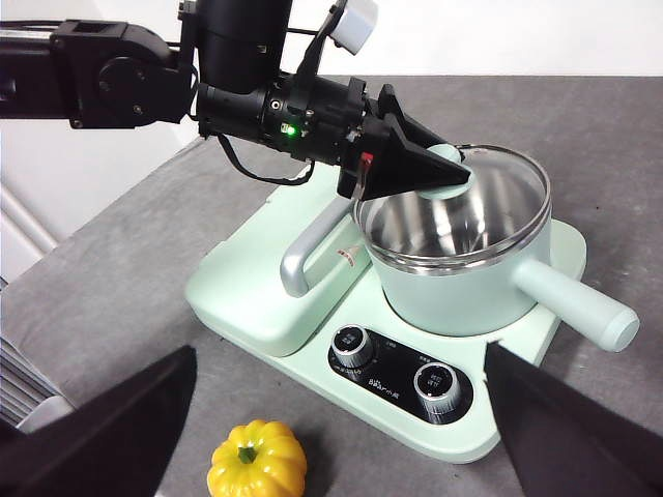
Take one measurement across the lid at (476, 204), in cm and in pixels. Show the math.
Physical size ≈ 14.8 cm
Edges: (380, 257), (542, 168)
Size in pixels = √((542 − 380)² + (257 − 168)²) = 185 px
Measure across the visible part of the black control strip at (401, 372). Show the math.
Physical size ≈ 4.9 cm
Edges: (388, 401), (413, 349)
Size in pixels = √((413 − 388)² + (401 − 349)²) = 58 px
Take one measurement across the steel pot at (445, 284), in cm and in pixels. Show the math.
Physical size ≈ 13.1 cm
Edges: (413, 324), (549, 238)
Size in pixels = √((549 − 413)² + (324 − 238)²) = 161 px
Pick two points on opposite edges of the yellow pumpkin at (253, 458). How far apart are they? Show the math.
Physical size ≈ 7.8 cm
Edges: (211, 458), (305, 458)
Size in pixels = 305 − 211 = 94 px
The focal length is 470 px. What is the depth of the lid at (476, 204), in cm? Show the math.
Depth = focal length × physical size ÷ size in pixels = 470 × 14.8 ÷ 185 = 37.6 cm
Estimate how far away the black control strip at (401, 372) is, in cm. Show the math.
Depth = focal length × physical size ÷ size in pixels = 470 × 4.9 ÷ 58 = 39.7 cm
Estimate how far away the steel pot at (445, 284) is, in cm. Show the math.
Depth = focal length × physical size ÷ size in pixels = 470 × 13.1 ÷ 161 = 38.2 cm
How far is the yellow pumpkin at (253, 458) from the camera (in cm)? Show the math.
Depth = focal length × physical size ÷ size in pixels = 470 × 7.8 ÷ 94 = 39.0 cm
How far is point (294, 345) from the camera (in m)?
0.432
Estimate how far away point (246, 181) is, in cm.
81.2
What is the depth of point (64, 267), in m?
0.791
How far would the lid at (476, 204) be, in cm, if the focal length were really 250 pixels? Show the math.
Depth = focal length × physical size ÷ size in pixels = 250 × 14.8 ÷ 185 = 20.0 cm
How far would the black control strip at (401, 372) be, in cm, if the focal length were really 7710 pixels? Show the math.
Depth = focal length × physical size ÷ size in pixels = 7710 × 4.9 ÷ 58 = 651.4 cm
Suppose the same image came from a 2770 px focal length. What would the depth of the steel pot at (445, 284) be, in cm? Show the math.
Depth = focal length × physical size ÷ size in pixels = 2770 × 13.1 ÷ 161 = 225.4 cm
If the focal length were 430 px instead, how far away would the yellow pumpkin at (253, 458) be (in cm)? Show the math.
Depth = focal length × physical size ÷ size in pixels = 430 × 7.8 ÷ 94 = 35.7 cm
